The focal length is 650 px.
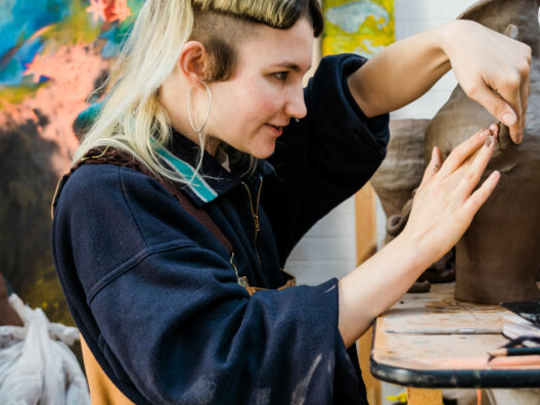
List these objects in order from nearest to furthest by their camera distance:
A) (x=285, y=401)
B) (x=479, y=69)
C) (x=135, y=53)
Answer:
(x=285, y=401), (x=479, y=69), (x=135, y=53)

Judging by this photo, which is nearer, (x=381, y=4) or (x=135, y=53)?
(x=135, y=53)

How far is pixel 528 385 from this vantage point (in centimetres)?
67

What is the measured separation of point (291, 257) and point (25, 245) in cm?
112

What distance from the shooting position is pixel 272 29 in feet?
3.43

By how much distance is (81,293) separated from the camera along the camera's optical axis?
3.14ft

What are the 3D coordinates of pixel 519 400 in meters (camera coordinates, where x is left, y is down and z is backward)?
(-0.55, 0.44, -1.41)

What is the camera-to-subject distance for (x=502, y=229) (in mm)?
1055

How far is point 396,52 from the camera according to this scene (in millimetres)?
1216

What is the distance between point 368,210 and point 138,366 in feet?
6.72

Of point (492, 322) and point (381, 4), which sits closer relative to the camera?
point (492, 322)

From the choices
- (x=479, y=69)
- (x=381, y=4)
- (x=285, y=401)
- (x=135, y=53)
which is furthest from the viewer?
(x=381, y=4)

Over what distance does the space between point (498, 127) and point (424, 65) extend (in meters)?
0.25

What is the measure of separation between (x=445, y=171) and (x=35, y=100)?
2333mm

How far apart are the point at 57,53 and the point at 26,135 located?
14.7 inches

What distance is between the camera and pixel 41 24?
2862 mm

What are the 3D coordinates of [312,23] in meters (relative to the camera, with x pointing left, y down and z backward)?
(-0.08, -0.32, -1.16)

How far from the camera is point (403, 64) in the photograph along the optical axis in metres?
1.20

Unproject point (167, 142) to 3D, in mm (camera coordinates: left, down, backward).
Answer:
(170, -100, -1105)

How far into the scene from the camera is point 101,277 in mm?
884

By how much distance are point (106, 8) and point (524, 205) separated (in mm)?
2295

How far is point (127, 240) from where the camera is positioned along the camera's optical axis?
88cm

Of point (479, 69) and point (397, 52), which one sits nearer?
point (479, 69)
